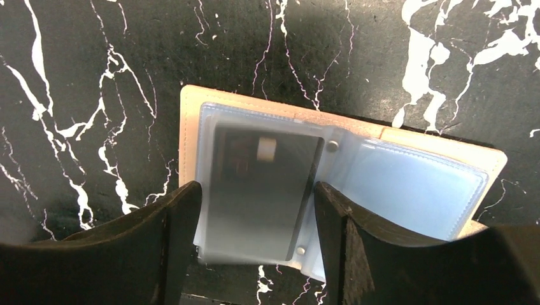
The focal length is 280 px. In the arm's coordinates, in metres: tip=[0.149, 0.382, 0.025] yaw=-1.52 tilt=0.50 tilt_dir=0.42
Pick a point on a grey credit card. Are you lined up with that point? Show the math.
Grey credit card: pixel (265, 161)
Going straight down, the gripper lands at: (258, 182)
Offset right in the image ≈ 0.004 m
Offset up in the image ≈ 0.013 m
Image right, in the arm's axes = (cos(yaw), sin(yaw)) = (cos(-1.52), sin(-1.52)) = (0.051, -0.999)
Image up, in the arm's axes = (-sin(yaw), cos(yaw)) = (0.999, 0.051)
Move = offset right · image right + offset up · image up = 0.004 · (0.051, -0.999) + 0.013 · (0.999, 0.051) = (0.013, -0.003) m
Target = tip + move = (0.149, 0.382) + (0.013, -0.003) = (0.162, 0.379) m
Length of the move = √(0.013² + (-0.003)²) = 0.013 m
Lined up (within 0.02 m)? 0.013 < 0.02, so yes
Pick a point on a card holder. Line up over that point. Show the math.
Card holder: pixel (282, 152)
Going straight down, the gripper lands at: (258, 182)
Offset right in the image ≈ 0.013 m
Offset up in the image ≈ 0.018 m
Image right, in the arm's axes = (cos(yaw), sin(yaw)) = (cos(-1.52), sin(-1.52)) = (0.051, -0.999)
Image up, in the arm's axes = (-sin(yaw), cos(yaw)) = (0.999, 0.051)
Move = offset right · image right + offset up · image up = 0.013 · (0.051, -0.999) + 0.018 · (0.999, 0.051) = (0.019, -0.012) m
Target = tip + move = (0.149, 0.382) + (0.019, -0.012) = (0.168, 0.370) m
Length of the move = √(0.019² + (-0.012)²) = 0.022 m
Lined up before the move (within 0.02 m)? 0.022 ≥ 0.02, so no
